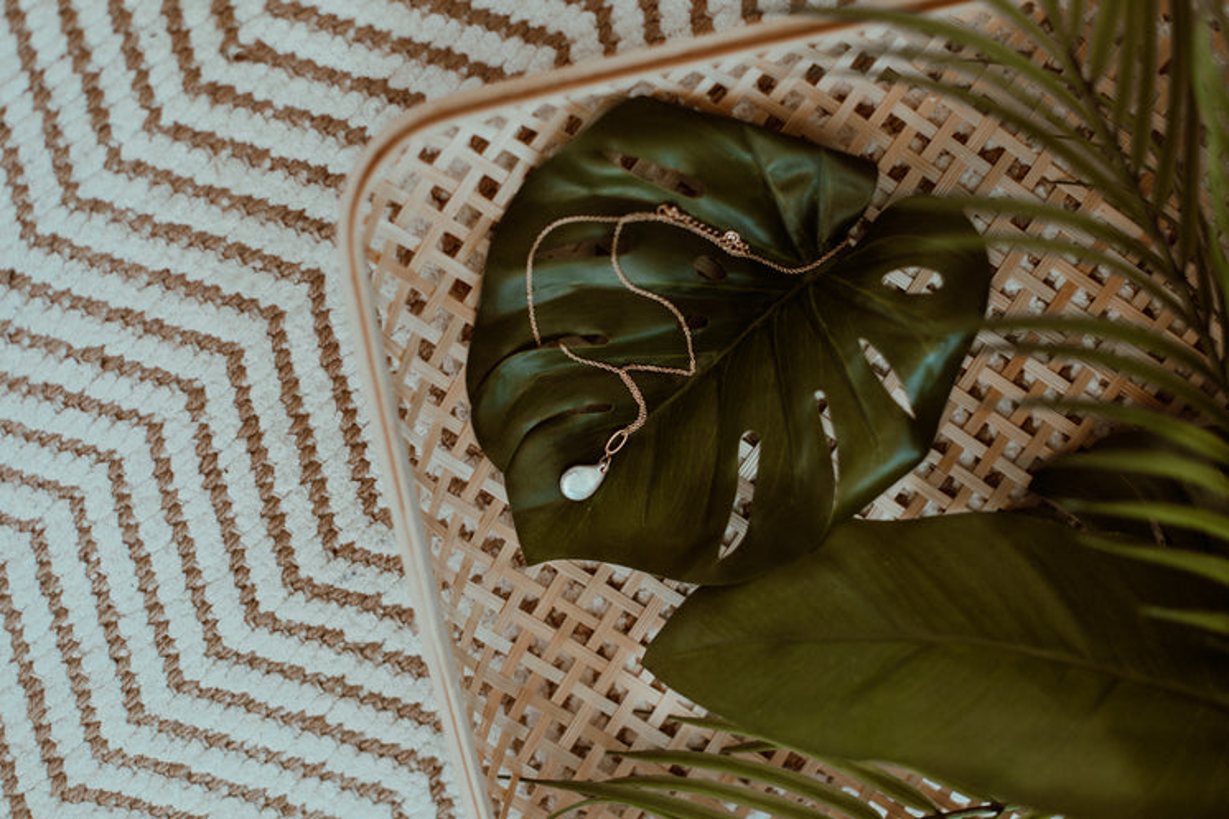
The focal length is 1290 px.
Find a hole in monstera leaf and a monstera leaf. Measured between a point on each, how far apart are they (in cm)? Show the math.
Hole in monstera leaf: pixel (742, 495), depth: about 57.1 cm
Monstera leaf: pixel (733, 341), depth: about 56.0 cm
Offset in the image plane: about 6.7 cm
Depth offset = 57.1 - 56.0 = 1.1 cm
Total distance = sqrt(offset in the image plane^2 + depth offset^2) = sqrt(6.7^2 + 1.1^2) = 6.8 cm
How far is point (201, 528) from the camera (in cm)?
71.6
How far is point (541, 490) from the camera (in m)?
0.55
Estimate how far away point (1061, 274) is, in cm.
54.9
